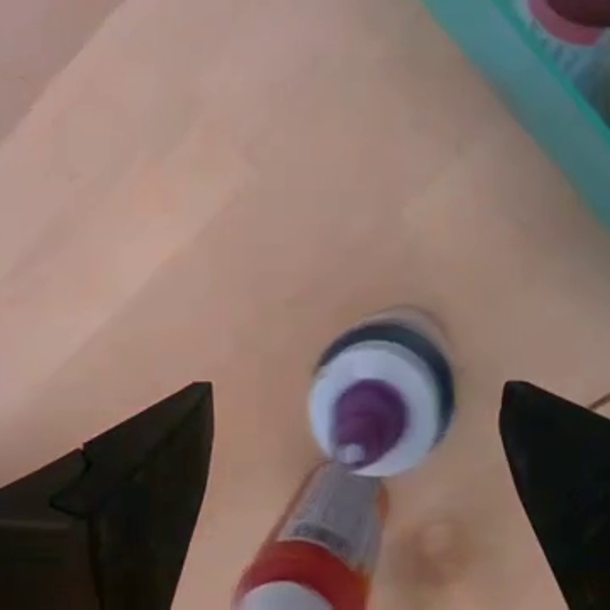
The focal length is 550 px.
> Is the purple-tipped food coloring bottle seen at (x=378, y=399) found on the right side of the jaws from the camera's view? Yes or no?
Yes.
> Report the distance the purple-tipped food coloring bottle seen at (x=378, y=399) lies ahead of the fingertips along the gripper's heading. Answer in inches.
About 0.6 in along the axis.
